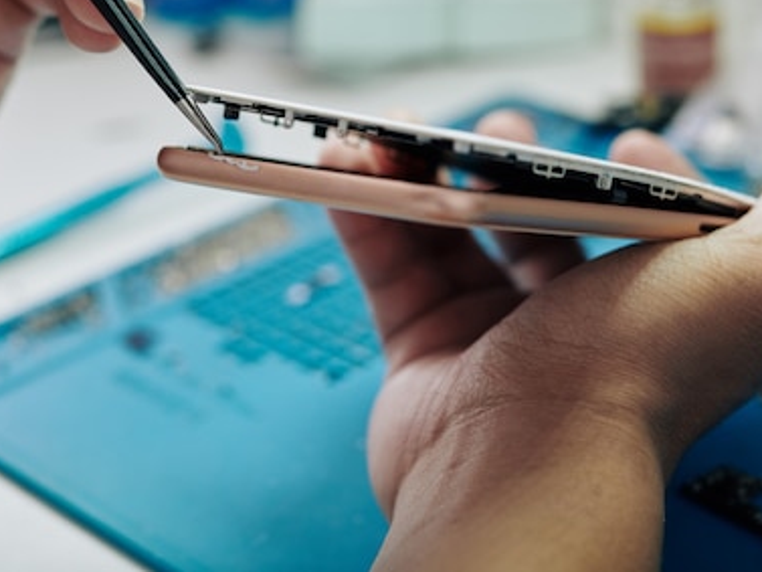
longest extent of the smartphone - 14 centimetres.
